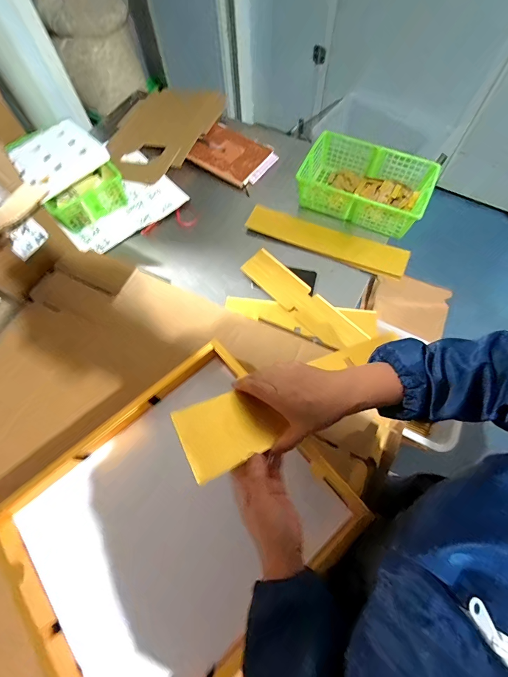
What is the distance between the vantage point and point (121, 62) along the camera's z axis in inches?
72.19

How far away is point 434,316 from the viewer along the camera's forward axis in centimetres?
154.8

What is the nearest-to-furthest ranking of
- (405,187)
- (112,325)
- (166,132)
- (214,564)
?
(214,564), (112,325), (405,187), (166,132)

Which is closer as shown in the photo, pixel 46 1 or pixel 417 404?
pixel 417 404

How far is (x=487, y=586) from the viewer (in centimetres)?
19.5

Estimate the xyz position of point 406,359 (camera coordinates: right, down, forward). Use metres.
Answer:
(0.177, 0.024, 0.361)

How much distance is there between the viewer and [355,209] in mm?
824

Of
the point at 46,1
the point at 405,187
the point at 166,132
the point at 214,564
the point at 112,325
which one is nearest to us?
the point at 214,564

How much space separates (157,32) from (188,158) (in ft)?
4.932

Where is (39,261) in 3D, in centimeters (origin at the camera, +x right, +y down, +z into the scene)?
(-51.2, -18.6, 75.4)

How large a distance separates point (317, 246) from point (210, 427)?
621 millimetres

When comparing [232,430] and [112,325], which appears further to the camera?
[112,325]

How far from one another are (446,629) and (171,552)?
1.316 feet

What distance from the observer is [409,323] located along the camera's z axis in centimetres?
159.4

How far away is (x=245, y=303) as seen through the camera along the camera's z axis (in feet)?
2.575

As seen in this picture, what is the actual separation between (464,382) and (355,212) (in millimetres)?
614

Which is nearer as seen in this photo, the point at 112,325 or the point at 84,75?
the point at 112,325

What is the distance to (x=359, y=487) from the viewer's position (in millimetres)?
558

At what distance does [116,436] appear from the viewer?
531 millimetres

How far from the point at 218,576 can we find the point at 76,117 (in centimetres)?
143.8

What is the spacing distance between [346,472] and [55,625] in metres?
0.488

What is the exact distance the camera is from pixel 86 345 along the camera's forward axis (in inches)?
27.30

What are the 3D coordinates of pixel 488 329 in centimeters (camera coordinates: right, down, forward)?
(134.1, -5.0, 177.3)
